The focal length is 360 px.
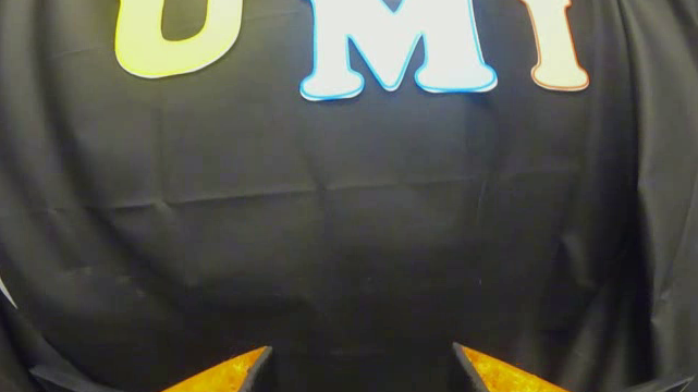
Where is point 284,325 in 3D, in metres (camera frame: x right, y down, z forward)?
(-0.136, 0.304, 0.687)

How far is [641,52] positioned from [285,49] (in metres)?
0.738

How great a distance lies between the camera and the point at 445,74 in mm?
608

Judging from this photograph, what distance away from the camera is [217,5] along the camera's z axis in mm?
580

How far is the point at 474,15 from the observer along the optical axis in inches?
23.31

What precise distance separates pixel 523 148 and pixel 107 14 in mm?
947

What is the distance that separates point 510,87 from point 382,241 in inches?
16.88

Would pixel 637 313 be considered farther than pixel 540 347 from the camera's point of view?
No

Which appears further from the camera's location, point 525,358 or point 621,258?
point 525,358

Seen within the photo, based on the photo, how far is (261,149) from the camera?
2.060 ft

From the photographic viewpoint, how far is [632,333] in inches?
21.39

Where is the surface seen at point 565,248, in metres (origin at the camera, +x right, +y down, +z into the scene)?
(0.489, 0.132, 0.693)

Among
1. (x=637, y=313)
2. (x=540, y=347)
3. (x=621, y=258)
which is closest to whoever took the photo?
(x=637, y=313)

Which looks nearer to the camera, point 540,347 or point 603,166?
point 603,166

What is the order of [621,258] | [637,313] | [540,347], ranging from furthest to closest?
[540,347] → [621,258] → [637,313]

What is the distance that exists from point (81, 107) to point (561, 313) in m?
1.210

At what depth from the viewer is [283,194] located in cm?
64.3

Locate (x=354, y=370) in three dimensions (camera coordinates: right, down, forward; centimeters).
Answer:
(0.8, 45.4, 72.2)

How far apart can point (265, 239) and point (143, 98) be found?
1.318 feet

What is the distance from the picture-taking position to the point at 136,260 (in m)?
0.638

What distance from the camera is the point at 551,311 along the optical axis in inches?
28.50

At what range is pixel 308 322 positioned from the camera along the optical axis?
0.690 meters

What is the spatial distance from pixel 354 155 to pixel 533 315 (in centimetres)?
60.6
